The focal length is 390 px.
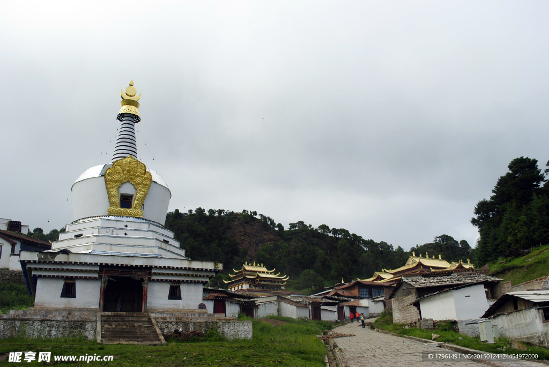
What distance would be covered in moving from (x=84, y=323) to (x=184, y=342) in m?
3.92

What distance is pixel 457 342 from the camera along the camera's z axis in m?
15.0

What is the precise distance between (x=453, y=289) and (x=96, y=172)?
21057 mm

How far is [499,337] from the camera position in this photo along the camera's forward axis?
586 inches

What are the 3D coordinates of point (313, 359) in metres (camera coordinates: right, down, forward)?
(1.25, 5.68, 12.68)

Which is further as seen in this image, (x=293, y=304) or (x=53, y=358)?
(x=293, y=304)

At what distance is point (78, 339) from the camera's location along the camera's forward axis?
47.4ft

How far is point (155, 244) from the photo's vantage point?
2202 centimetres

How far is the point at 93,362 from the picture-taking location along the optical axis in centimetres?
1023

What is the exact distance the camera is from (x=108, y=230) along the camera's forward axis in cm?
2172

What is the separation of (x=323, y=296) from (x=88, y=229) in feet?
99.1

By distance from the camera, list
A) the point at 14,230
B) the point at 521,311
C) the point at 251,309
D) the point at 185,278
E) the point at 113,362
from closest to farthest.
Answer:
the point at 113,362
the point at 521,311
the point at 185,278
the point at 251,309
the point at 14,230

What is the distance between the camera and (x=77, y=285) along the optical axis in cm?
1897

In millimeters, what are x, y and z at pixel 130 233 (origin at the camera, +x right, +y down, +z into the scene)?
(-8063, 2823, 22062)

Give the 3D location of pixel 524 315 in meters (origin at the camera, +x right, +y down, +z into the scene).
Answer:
(8.59, 4.55, 13.52)

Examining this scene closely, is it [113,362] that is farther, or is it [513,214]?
[513,214]

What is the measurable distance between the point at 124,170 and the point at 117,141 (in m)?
3.34

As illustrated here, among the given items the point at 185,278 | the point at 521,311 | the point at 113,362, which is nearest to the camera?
the point at 113,362

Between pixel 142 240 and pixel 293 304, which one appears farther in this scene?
pixel 293 304

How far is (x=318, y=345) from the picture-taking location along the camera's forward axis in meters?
16.4

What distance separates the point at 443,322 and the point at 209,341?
11064 mm

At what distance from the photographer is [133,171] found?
24297 millimetres

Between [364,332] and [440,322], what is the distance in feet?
20.2
